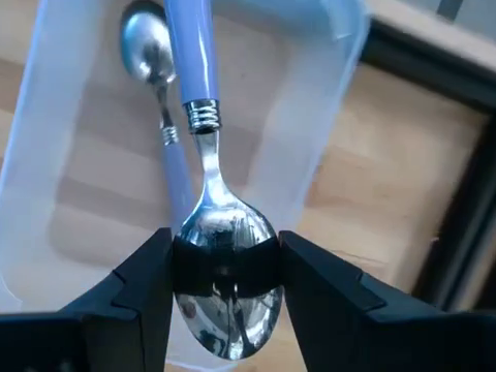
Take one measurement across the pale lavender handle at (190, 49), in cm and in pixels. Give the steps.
Physical size ~ 1.3 cm
Opposite edges: (172, 52), (214, 47)
Apparent size = sqrt((214 - 172)**2 + (52 - 47)**2) = 42 px
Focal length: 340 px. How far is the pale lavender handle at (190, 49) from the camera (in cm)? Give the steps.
Distance = focal length * physical size / apparent size = 340 * 1.3 / 42 = 10.5 cm
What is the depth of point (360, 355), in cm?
6.1
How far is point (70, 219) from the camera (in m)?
0.205
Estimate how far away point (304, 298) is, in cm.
8.3
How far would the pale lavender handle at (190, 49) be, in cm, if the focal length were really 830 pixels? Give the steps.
Distance = focal length * physical size / apparent size = 830 * 1.3 / 42 = 25.7 cm
